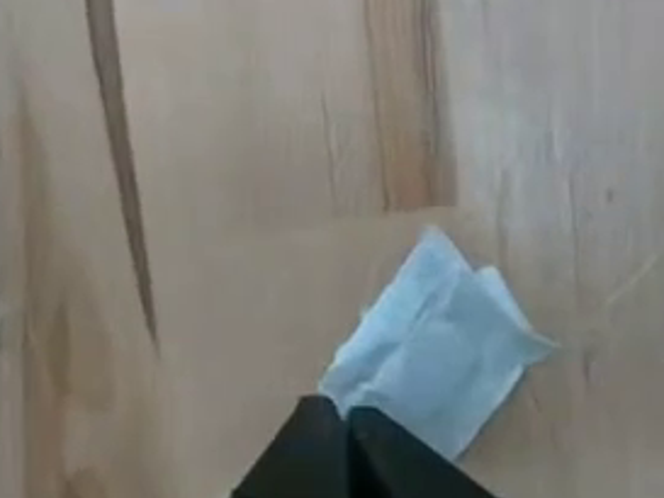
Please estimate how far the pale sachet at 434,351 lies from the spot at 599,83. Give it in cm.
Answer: ~4.0cm
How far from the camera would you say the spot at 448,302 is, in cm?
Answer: About 10.5cm from the camera.
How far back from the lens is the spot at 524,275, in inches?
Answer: It's about 4.1in away.
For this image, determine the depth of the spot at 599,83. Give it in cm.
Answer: Depth: 10.4cm.
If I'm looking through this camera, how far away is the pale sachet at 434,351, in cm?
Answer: It's about 10.5cm away.
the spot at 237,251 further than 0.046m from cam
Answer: yes
